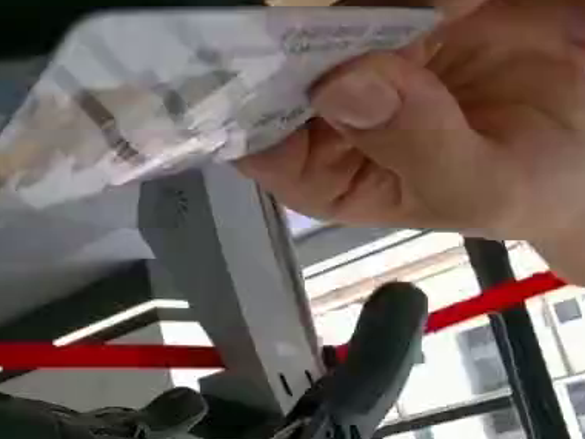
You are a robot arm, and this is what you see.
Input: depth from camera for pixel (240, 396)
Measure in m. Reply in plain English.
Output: The distance from the camera to pixel (240, 396) is 1.267 m.
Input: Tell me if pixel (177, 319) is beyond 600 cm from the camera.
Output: No.
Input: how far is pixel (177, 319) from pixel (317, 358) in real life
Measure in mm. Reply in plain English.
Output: Measured in 3D, the distance from pixel (317, 358) to pixel (177, 319) is 1820 mm.
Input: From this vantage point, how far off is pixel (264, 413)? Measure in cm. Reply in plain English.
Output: In camera coordinates, pixel (264, 413) has a depth of 123.5 cm.
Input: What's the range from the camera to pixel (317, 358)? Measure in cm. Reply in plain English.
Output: In camera coordinates, pixel (317, 358) has a depth of 148.1 cm.
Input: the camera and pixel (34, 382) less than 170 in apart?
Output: Yes.
